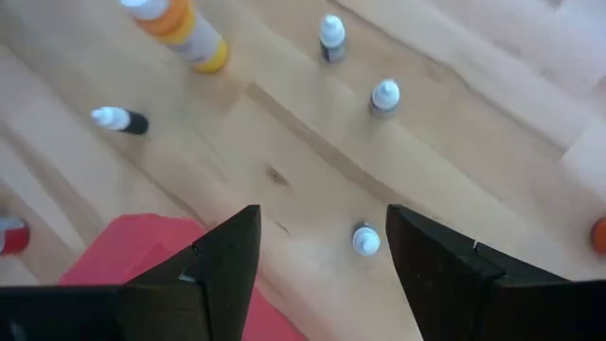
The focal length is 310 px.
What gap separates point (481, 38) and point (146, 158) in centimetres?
29.3

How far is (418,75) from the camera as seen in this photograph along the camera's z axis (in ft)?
0.79

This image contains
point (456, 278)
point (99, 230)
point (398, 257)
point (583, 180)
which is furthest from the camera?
point (99, 230)

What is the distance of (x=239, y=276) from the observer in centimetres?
7.9

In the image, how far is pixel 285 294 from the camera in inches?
9.73

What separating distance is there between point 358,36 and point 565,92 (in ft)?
0.52

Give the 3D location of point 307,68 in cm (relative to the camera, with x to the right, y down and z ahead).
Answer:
(0.4, -8.5, 25.4)

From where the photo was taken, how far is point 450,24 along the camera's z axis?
23.9 cm

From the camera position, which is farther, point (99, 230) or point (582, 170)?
point (99, 230)

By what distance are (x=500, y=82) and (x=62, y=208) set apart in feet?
1.28

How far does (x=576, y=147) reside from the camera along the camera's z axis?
221mm

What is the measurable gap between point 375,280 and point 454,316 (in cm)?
17.8

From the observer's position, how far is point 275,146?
0.26 meters

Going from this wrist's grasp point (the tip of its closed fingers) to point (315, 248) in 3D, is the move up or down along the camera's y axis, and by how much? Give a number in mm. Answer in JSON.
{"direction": "down", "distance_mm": 43}

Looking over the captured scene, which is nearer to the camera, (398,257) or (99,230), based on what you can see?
(398,257)

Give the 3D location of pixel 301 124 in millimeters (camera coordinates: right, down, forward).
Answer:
(-1, -38, 252)

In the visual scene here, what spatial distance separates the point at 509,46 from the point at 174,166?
0.29 metres

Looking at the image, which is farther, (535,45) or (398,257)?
(535,45)

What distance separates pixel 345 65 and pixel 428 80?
0.217ft

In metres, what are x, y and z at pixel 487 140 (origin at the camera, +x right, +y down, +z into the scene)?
(0.139, -0.023, 0.231)

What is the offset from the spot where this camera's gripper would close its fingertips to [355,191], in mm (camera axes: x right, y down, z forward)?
(31, -2, 134)

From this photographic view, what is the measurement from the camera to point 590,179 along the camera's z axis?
21.9 centimetres

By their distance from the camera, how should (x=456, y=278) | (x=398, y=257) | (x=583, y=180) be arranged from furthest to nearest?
(x=583, y=180)
(x=398, y=257)
(x=456, y=278)

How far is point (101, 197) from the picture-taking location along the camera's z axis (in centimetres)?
27.6

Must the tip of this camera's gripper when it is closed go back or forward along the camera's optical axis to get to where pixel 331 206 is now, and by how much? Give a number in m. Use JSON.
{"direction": "forward", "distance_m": 0.136}

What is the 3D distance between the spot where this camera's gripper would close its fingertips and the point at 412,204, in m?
0.15

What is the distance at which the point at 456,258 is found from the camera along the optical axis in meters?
0.07
